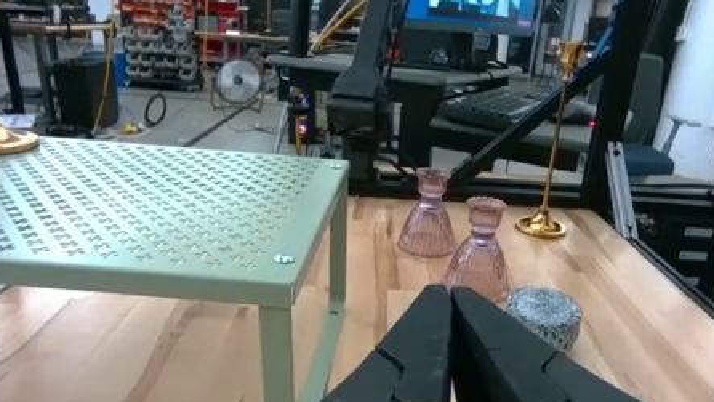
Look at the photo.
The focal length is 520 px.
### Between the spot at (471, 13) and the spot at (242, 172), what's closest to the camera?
spot at (242, 172)

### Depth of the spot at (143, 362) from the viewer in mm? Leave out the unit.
385

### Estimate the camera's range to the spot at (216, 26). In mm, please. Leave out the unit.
3855

